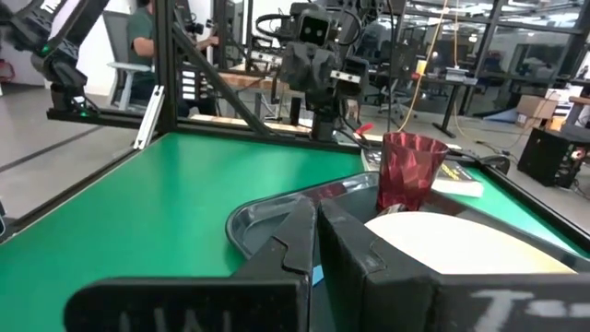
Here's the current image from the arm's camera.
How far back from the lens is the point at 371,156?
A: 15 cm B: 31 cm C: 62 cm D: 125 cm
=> C
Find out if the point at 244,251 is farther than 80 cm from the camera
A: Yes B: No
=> B
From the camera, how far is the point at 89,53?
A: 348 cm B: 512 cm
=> A
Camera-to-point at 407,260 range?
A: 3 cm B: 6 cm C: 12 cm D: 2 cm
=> B
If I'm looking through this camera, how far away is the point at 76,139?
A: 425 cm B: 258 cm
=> B
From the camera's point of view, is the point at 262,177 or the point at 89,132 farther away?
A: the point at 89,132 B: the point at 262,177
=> A
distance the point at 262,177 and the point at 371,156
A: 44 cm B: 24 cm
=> B
